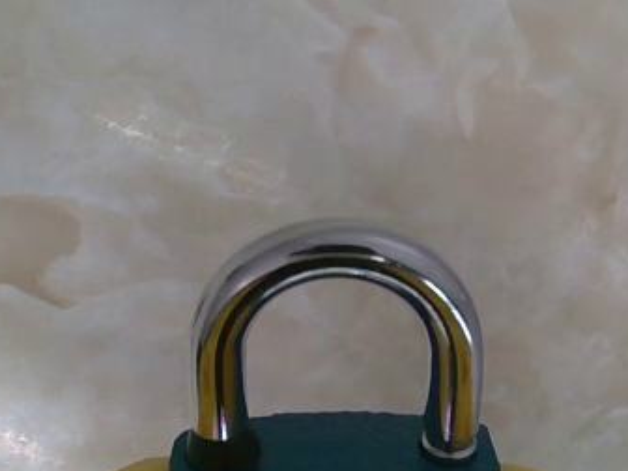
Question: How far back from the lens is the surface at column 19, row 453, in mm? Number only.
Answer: 201

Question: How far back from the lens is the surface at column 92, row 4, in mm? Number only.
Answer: 172

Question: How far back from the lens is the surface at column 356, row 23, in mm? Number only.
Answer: 207

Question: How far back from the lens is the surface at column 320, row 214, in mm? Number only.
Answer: 223

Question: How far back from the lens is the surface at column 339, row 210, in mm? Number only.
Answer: 226

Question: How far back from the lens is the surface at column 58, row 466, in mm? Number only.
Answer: 208

